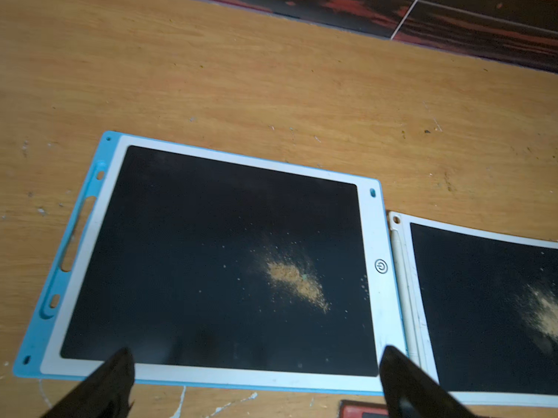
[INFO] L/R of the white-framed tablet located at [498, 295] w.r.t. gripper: right
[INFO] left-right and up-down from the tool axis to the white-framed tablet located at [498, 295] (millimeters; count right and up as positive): (245, -88)
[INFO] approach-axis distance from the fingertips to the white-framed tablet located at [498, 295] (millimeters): 124
